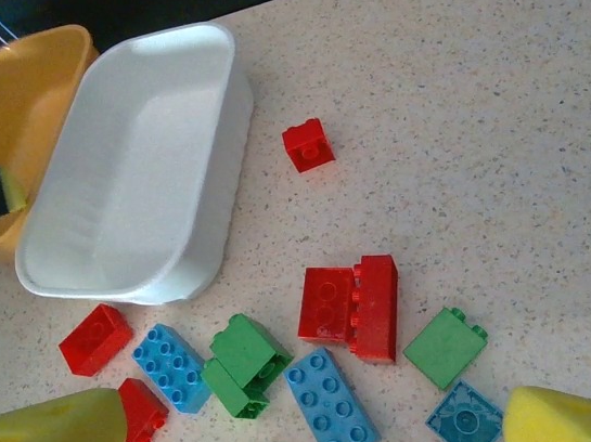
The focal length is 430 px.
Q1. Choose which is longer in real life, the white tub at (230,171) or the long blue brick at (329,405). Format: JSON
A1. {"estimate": "white tub"}

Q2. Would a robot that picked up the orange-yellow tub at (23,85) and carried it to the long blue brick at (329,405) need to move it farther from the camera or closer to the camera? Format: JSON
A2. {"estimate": "closer"}

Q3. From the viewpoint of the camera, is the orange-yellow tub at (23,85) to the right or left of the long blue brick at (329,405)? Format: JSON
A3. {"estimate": "left"}

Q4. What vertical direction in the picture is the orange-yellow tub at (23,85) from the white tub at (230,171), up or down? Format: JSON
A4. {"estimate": "up"}

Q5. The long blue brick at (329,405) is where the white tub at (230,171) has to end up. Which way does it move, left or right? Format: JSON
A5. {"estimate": "right"}

